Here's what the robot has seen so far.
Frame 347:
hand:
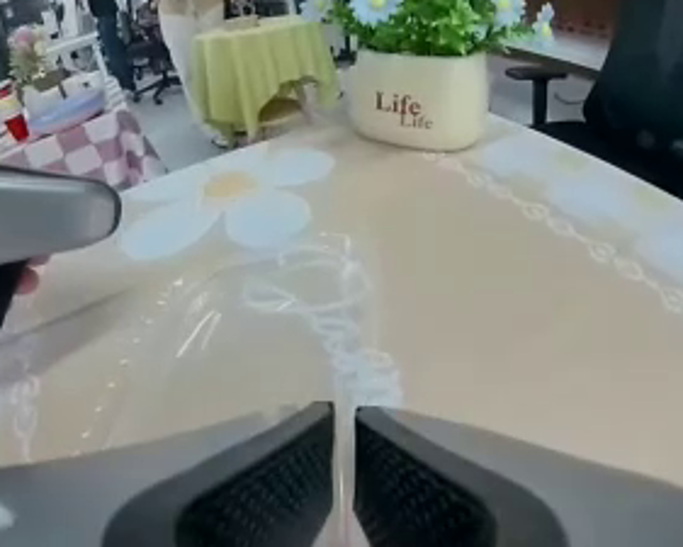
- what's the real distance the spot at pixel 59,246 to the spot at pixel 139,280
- 3.3 in
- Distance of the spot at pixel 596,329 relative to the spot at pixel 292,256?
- approx 6.6 in
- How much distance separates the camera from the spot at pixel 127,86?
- Roughly 121.6 in.
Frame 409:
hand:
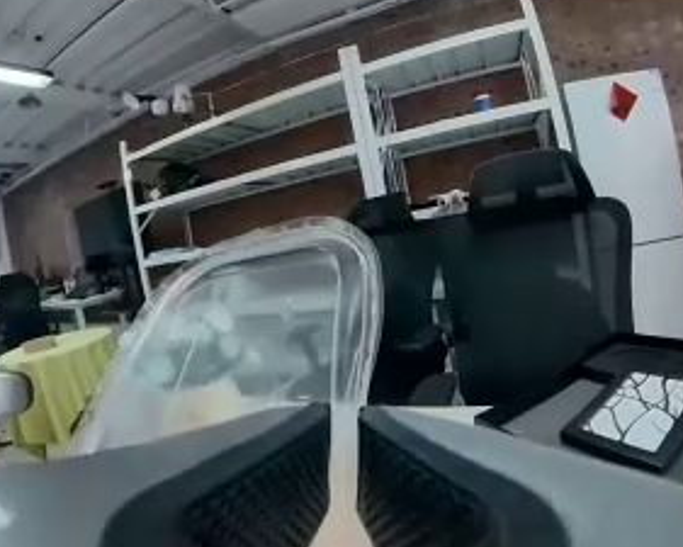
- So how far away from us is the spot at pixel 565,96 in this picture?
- Roughly 57.3 in.
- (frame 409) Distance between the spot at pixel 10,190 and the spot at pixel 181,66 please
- That's roughly 166.4 in.
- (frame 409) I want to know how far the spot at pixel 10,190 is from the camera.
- That's 179.8 in.
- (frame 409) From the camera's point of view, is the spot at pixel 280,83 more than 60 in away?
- Yes.
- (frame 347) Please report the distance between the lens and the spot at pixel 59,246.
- It's 4.9 in away.
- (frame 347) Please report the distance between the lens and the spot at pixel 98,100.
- Somewhere near 34.0 in.
